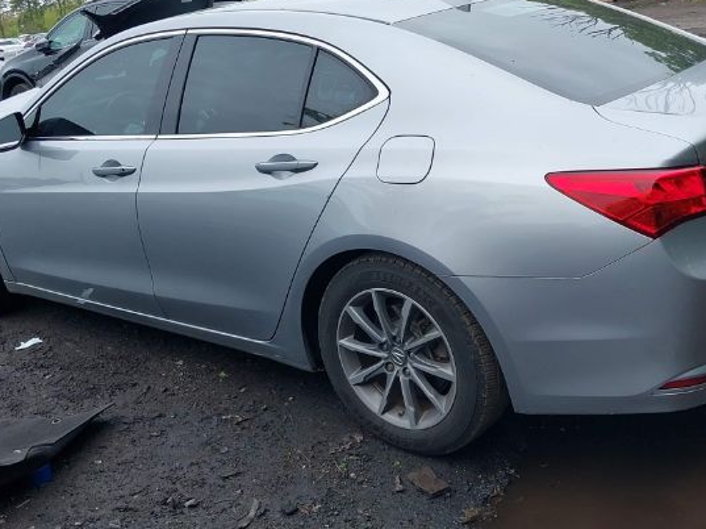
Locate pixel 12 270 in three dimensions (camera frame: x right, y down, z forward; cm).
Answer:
(-186, 3, 511)

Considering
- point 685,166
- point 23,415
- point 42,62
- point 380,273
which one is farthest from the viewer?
point 42,62

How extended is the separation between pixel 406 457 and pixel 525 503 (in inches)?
20.7

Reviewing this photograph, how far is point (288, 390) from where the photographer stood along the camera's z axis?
4257mm

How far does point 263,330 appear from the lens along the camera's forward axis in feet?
12.7

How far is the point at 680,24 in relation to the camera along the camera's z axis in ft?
68.8

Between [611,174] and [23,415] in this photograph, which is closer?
[611,174]

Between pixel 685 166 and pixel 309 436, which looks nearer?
pixel 685 166

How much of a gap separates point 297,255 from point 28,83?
39.1 ft

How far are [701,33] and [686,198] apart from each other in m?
15.4

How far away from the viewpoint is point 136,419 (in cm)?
415

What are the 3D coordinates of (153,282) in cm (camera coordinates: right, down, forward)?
(-91, 8, 425)

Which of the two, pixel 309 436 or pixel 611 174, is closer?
pixel 611 174

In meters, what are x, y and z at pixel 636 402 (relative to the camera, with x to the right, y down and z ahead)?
(0.90, 0.44, 2.97)

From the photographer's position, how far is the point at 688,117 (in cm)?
294

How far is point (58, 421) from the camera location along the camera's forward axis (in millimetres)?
4020

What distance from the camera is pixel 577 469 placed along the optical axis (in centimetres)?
338

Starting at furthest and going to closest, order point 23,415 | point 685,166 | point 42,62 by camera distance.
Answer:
point 42,62 > point 23,415 > point 685,166

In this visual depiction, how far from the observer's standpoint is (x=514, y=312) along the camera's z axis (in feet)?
9.84

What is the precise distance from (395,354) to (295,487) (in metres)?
0.61

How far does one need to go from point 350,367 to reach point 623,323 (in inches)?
45.7

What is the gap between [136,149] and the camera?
4259 millimetres

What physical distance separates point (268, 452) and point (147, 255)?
1.10 m
